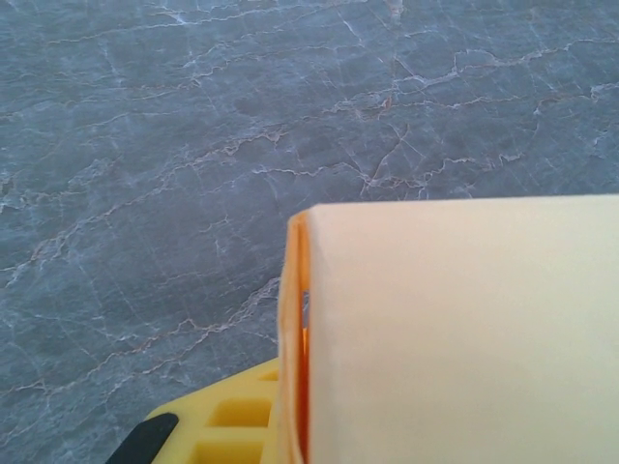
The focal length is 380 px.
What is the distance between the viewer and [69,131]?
0.179m

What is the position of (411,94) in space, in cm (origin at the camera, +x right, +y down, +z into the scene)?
(6.2, -8.0, 22.0)

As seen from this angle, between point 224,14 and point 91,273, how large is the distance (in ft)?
0.544

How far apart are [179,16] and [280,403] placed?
0.226m

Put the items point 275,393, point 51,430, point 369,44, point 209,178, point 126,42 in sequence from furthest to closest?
point 369,44 → point 126,42 → point 209,178 → point 51,430 → point 275,393

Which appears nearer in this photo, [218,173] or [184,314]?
[184,314]

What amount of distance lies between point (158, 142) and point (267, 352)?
0.112m

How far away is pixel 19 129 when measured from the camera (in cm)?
17.6

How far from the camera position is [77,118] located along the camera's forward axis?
7.18 inches

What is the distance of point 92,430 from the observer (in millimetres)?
134

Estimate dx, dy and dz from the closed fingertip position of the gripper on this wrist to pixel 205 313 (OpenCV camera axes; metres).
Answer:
(-0.042, -0.002, 0.062)

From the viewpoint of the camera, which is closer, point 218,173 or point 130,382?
point 130,382

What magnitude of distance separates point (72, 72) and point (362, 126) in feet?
0.500

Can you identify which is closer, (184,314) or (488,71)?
(184,314)

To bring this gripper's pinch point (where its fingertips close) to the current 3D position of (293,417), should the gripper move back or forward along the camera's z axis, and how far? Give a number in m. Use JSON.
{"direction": "back", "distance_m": 0.030}

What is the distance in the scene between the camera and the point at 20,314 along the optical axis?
0.145 metres

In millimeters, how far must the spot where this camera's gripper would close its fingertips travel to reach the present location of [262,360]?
63

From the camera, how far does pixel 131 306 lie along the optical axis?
15.2 cm

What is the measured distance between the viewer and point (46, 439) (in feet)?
0.431

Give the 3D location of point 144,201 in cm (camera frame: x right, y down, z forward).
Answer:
(-7.2, -1.4, 17.1)

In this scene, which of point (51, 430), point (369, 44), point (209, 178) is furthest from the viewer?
point (369, 44)

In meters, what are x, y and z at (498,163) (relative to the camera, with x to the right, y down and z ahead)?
(0.107, -0.038, 0.209)

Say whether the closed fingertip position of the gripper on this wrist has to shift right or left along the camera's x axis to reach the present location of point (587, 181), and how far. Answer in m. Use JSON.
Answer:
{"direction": "right", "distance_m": 0.159}

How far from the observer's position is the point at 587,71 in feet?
0.823

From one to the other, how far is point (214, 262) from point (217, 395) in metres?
0.098

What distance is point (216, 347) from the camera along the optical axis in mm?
151

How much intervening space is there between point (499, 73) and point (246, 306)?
212mm
